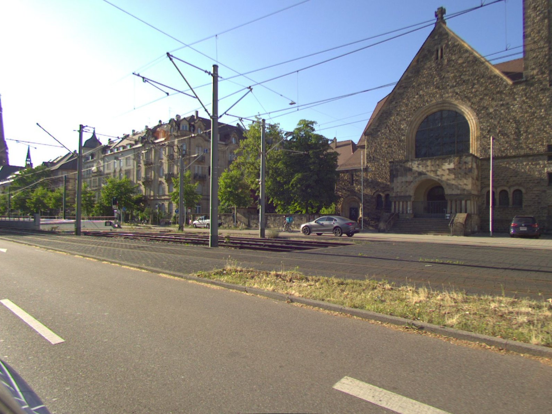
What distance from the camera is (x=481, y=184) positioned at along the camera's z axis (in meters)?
31.7

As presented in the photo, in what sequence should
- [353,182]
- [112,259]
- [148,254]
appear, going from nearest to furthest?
[112,259]
[148,254]
[353,182]

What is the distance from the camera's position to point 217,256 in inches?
425

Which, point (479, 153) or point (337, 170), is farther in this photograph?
point (337, 170)

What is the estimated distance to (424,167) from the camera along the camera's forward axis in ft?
104

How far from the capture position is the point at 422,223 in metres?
31.0

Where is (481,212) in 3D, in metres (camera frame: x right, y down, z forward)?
(19.14, 0.44, 31.59)

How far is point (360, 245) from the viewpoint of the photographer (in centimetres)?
1527

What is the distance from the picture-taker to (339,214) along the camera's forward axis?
41.8 meters

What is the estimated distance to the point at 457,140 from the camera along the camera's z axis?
33750mm

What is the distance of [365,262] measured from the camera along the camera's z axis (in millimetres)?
9753

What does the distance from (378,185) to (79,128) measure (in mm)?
29160

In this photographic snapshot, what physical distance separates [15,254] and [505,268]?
15772mm

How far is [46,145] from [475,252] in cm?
2532

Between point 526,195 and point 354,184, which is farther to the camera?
point 354,184

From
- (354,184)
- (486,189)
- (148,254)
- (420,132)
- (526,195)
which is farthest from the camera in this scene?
(354,184)

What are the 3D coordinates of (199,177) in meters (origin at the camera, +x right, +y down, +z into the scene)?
(-14.72, -5.52, 66.59)

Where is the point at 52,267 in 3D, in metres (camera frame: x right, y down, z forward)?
(-6.01, 1.60, 9.41)

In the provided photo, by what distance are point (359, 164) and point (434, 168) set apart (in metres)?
11.2

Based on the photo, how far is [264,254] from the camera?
458 inches

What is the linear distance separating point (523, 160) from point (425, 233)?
34.9ft

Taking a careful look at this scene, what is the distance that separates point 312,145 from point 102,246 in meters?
26.9
